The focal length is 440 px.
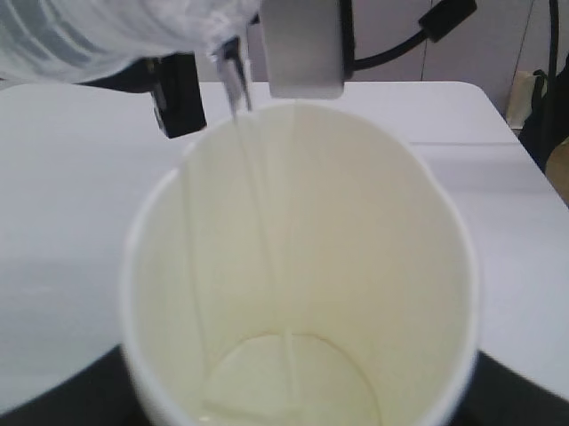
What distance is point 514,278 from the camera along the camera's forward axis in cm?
25.0

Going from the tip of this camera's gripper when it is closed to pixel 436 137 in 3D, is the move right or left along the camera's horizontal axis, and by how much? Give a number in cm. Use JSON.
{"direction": "right", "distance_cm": 13.5}

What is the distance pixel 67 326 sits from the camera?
23.5cm

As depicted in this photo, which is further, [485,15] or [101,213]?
[485,15]

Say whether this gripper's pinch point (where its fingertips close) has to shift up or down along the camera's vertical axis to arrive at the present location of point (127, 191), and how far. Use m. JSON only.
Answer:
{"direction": "up", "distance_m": 0.041}

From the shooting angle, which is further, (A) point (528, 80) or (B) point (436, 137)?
(A) point (528, 80)

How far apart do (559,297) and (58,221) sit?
32.1cm

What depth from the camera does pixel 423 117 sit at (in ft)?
1.427

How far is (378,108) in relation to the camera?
1.500 ft

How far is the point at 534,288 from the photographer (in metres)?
0.243

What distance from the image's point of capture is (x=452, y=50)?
5.409 feet

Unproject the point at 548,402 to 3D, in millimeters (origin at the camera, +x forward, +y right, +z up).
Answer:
(65, 39, -30)

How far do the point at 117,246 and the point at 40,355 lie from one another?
0.273 feet

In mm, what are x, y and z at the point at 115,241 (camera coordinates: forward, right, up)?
(293, -113, -29)

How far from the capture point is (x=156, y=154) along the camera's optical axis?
0.392 m

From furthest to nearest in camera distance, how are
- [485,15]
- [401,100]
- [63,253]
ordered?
[485,15]
[401,100]
[63,253]

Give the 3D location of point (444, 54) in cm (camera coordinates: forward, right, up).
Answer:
(165.4, 60.2, 54.2)

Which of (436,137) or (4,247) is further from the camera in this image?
(436,137)

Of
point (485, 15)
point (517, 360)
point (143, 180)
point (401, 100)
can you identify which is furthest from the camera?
point (485, 15)

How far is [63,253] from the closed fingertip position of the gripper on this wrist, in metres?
0.220

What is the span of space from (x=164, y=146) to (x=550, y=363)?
33.3cm

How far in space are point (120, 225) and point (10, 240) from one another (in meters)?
0.072

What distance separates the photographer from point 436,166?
35.4 cm

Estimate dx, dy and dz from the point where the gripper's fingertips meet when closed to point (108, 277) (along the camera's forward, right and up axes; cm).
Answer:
(14.4, -10.8, -1.2)

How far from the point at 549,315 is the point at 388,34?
1.396 meters

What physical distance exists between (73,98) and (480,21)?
1538 mm

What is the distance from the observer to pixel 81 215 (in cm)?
31.9
